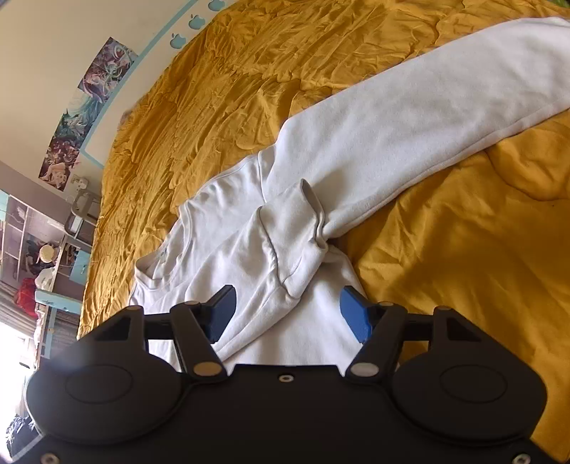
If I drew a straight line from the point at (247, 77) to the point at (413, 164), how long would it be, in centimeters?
61.1 cm

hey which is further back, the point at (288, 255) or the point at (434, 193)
the point at (288, 255)

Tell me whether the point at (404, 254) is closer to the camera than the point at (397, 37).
yes

